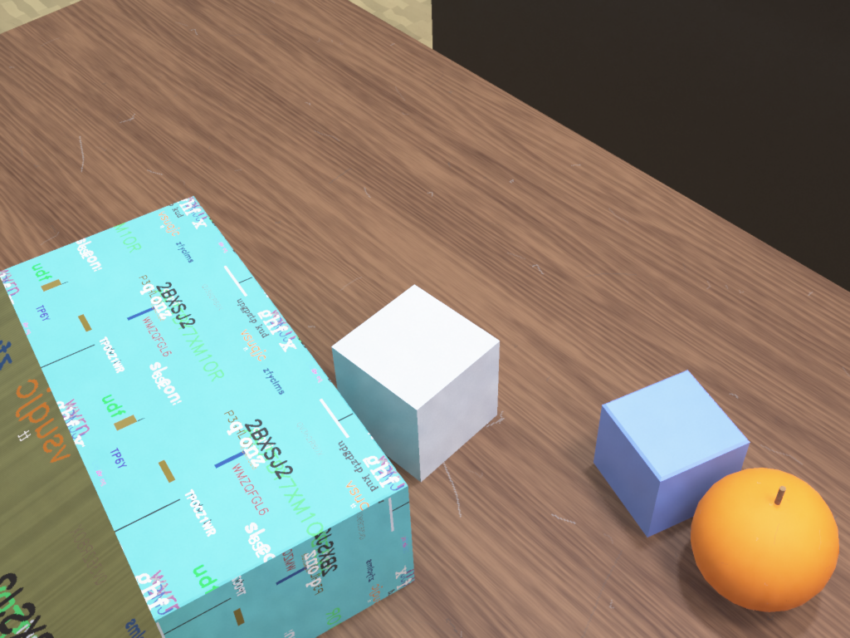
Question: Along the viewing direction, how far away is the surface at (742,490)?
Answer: Approximately 43.7 centimetres.

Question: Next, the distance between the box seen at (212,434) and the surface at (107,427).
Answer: It's about 4.5 centimetres.

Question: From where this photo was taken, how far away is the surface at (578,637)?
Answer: Its depth is about 45.1 centimetres.

